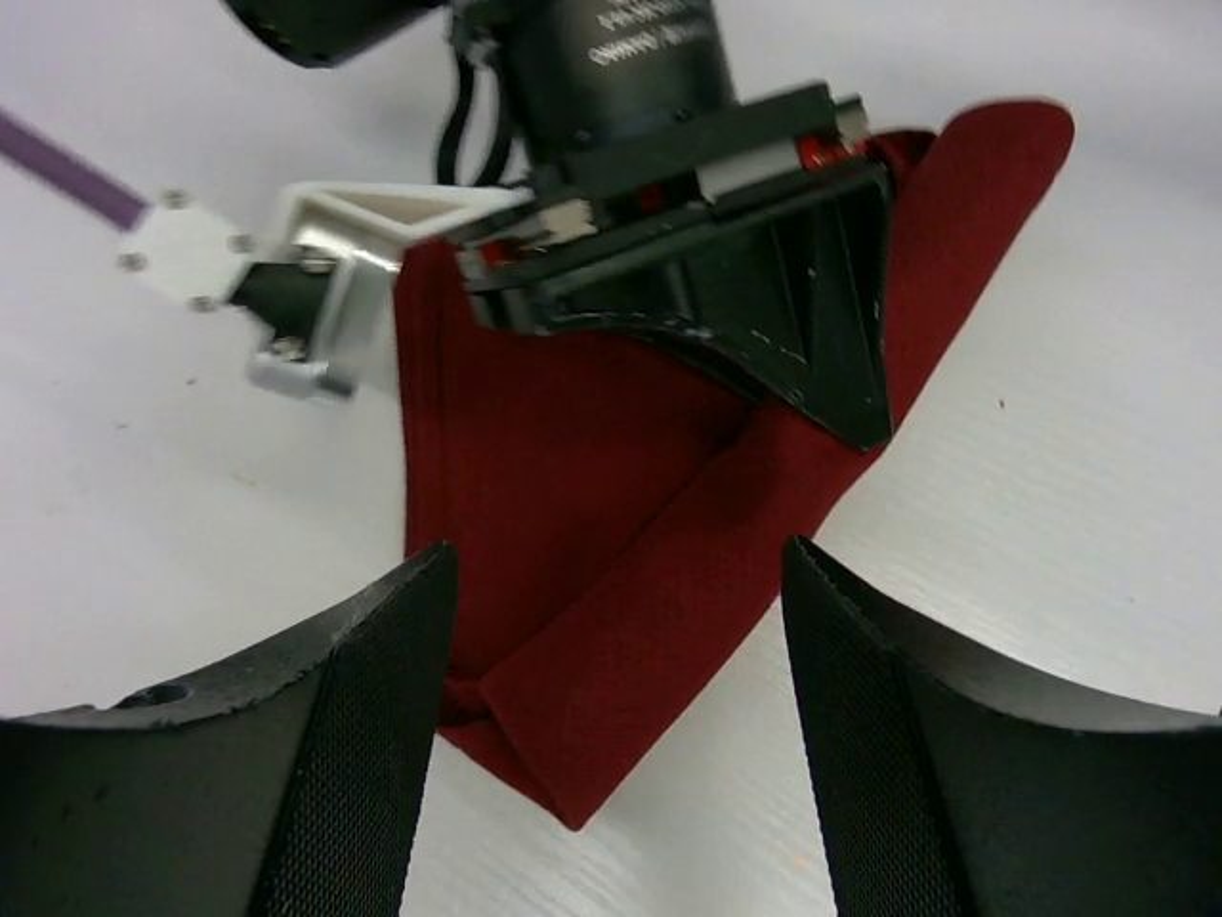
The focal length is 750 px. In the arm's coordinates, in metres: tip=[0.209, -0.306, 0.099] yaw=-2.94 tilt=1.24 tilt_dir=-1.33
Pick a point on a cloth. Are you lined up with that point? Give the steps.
Cloth: pixel (617, 501)
Going straight down, the gripper lands at: (641, 611)
Offset right in the picture ≈ -0.010 m
Offset up in the picture ≈ 0.041 m
Picture right, in the arm's axes = (cos(yaw), sin(yaw)) = (cos(-2.94), sin(-2.94)) = (-0.980, -0.200)
Picture up, in the arm's axes = (-sin(yaw), cos(yaw)) = (0.200, -0.980)
Move = offset right × picture right + offset up × picture up = -0.010 × (-0.980, -0.200) + 0.041 × (0.200, -0.980) = (0.018, -0.038) m
Target = tip + move = (0.209, -0.306) + (0.018, -0.038) = (0.227, -0.344) m
Length of the move = √(0.018² + (-0.038)²) = 0.042 m
Lined up (within 0.02 m)? 0.042 ≥ 0.02, so no
